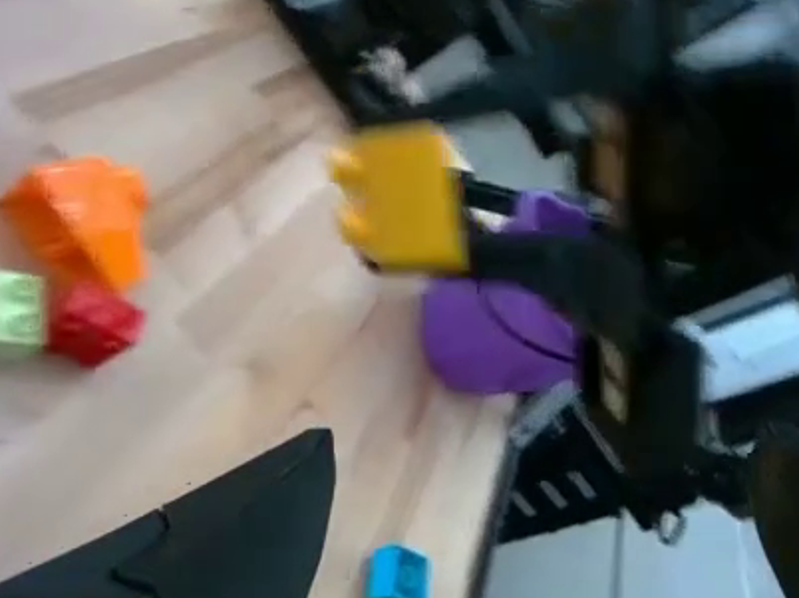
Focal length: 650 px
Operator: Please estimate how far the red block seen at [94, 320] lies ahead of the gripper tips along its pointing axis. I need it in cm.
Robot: 16.2 cm.
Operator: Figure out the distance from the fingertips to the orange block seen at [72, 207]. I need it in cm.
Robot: 27.1 cm.
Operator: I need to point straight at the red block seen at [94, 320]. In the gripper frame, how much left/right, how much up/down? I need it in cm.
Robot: 17.6 cm left, then 3.0 cm down.
